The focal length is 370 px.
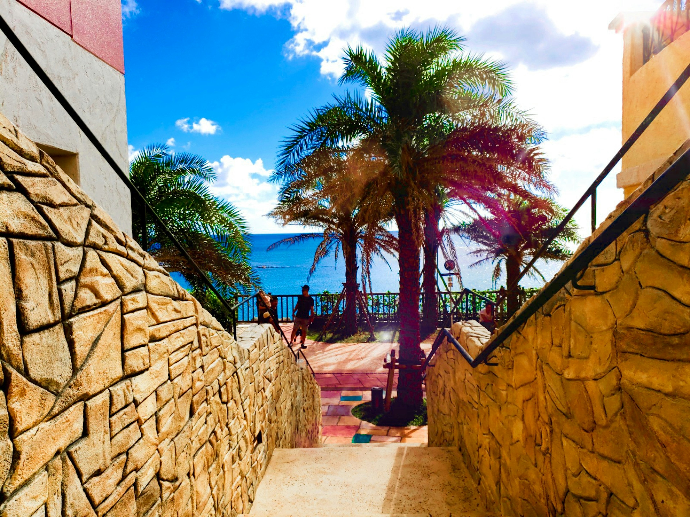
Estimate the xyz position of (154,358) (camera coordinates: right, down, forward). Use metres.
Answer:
(-1.06, 0.56, 2.03)

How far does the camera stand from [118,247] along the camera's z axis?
1798mm

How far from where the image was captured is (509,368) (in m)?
2.58

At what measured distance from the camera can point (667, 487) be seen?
49.6 inches

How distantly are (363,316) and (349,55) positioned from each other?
9491 millimetres

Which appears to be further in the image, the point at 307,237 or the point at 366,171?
the point at 307,237

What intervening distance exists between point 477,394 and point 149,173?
8.45m

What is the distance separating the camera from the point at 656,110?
1.68m

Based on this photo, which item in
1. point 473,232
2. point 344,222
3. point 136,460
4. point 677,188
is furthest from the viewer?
point 473,232

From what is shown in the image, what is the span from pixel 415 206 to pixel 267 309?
3.18m

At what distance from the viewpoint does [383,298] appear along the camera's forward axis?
47.3ft

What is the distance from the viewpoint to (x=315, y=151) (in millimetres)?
6867

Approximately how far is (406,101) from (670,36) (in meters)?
3.68

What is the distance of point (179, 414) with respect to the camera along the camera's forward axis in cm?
227

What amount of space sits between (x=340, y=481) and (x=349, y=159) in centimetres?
509

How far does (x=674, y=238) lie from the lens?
122 centimetres

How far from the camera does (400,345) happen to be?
7289mm

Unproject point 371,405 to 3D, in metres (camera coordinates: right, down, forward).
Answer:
(0.56, 3.09, 7.68)

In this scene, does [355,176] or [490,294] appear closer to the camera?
[355,176]

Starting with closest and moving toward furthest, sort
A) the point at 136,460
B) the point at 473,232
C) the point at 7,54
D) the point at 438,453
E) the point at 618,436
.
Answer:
1. the point at 618,436
2. the point at 136,460
3. the point at 7,54
4. the point at 438,453
5. the point at 473,232

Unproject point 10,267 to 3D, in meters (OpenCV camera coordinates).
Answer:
(-1.08, 0.03, 1.18)

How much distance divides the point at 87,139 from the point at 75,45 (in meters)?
0.99

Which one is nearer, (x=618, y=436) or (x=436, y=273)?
(x=618, y=436)
